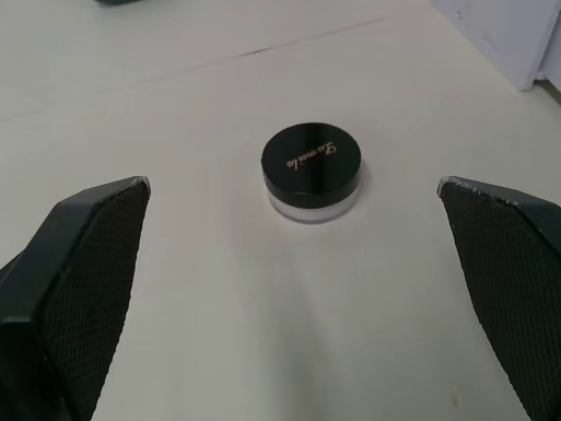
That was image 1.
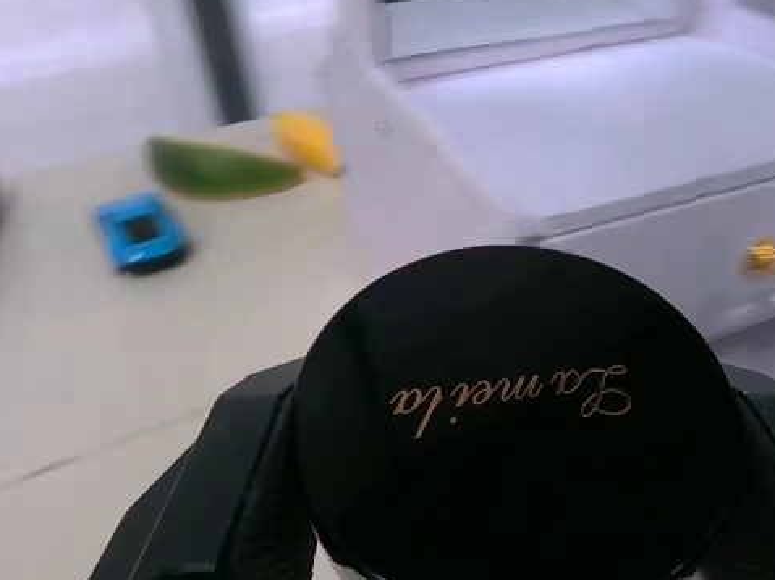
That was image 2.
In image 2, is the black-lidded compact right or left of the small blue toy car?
Right
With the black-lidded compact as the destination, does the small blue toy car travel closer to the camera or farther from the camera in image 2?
Closer
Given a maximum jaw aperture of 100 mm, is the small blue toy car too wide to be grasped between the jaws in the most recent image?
No
